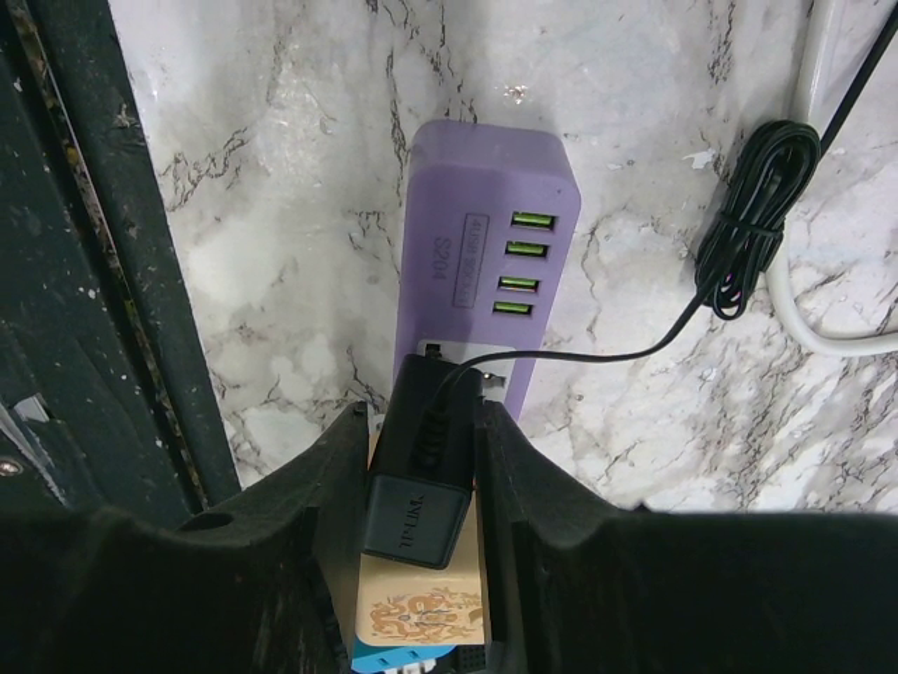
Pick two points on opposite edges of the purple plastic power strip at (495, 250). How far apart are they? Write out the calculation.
Real span ~ 4.8 cm
Edges: (404, 242), (566, 257)
Apparent span = sqrt((566 - 404)**2 + (257 - 242)**2) = 163 px
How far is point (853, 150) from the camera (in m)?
0.17
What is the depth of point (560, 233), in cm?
15.8
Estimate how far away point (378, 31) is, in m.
0.15
